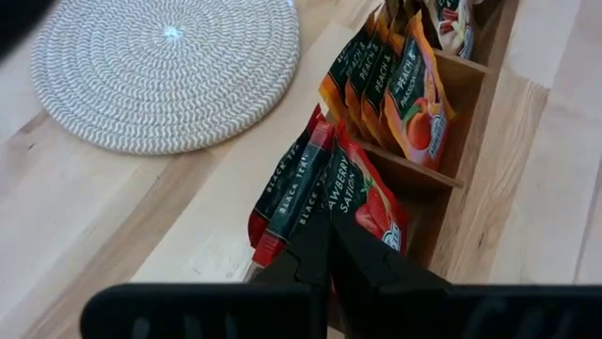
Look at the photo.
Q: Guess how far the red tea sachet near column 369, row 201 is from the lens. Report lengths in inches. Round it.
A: About 5 inches
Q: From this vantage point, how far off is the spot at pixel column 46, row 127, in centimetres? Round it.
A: About 20 centimetres
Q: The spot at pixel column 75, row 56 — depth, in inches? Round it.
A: About 9 inches
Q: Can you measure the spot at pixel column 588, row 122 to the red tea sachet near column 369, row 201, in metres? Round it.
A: About 0.20 metres
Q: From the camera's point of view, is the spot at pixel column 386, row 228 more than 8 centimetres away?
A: Yes
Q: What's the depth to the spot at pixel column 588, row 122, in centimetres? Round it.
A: About 22 centimetres
